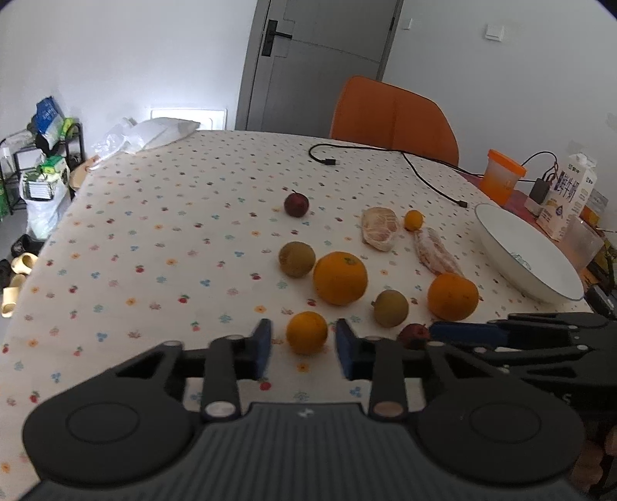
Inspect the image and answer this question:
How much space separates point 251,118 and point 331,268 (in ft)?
5.435

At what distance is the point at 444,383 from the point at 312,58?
1819 mm

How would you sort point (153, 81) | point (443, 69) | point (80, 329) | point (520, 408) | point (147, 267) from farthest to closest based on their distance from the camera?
point (153, 81) → point (443, 69) → point (147, 267) → point (80, 329) → point (520, 408)

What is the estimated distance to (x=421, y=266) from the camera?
268mm

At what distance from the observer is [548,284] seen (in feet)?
0.979

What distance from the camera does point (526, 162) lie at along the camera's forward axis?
2.629 feet

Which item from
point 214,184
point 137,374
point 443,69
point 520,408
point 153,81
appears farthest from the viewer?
point 153,81

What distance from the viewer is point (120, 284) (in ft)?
0.567

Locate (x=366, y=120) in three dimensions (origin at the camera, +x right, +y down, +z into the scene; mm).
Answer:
(175, -394, 747)

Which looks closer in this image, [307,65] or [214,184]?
[214,184]

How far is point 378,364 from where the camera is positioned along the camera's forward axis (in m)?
0.082

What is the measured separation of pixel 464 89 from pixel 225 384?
4.789 ft

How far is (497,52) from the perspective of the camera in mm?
773

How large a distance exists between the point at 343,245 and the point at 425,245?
0.085m

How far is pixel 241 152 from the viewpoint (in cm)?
40.9

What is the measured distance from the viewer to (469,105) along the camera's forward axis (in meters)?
1.016

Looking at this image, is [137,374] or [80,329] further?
[80,329]

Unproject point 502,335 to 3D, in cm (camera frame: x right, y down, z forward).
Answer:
(13.0, 5.2, 15.2)

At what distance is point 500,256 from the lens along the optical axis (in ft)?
0.893

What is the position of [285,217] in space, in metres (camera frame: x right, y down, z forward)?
(-0.020, -0.040, 0.285)

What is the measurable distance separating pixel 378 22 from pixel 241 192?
5.993 feet

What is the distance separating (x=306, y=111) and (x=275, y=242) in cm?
165.1
